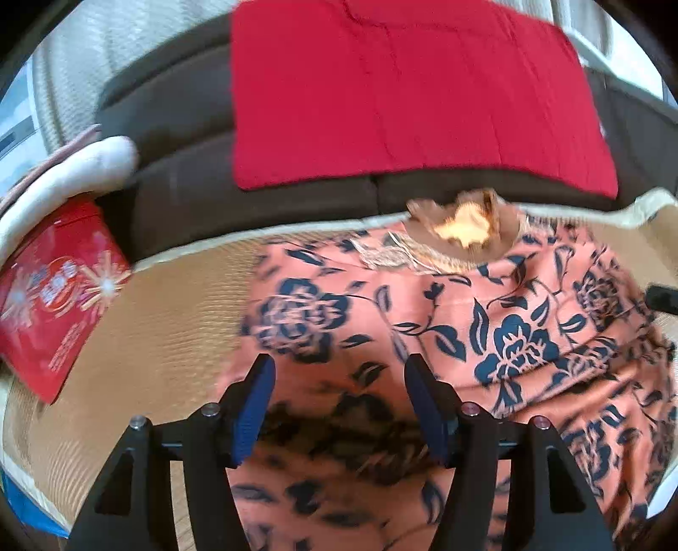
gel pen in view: No
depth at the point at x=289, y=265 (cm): 25.2
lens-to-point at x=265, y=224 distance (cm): 39.7
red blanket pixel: x=403, y=98
